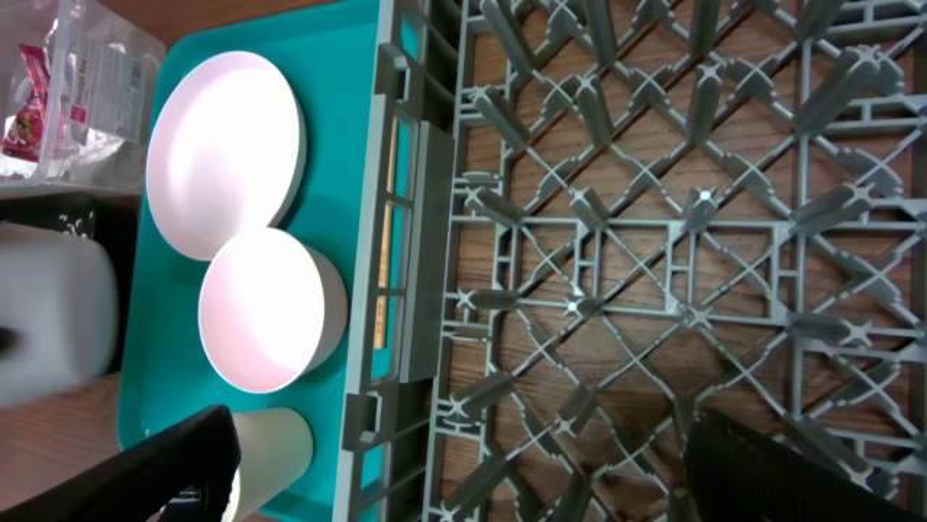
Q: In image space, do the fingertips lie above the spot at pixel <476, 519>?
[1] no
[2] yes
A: [2]
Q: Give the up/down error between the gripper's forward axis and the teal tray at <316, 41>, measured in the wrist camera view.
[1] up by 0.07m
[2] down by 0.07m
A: [1]
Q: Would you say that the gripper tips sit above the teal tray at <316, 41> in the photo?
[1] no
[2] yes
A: [1]
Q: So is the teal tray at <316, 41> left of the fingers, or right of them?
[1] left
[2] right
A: [1]
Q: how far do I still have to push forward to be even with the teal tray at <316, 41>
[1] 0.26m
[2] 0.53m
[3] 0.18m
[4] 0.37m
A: [4]
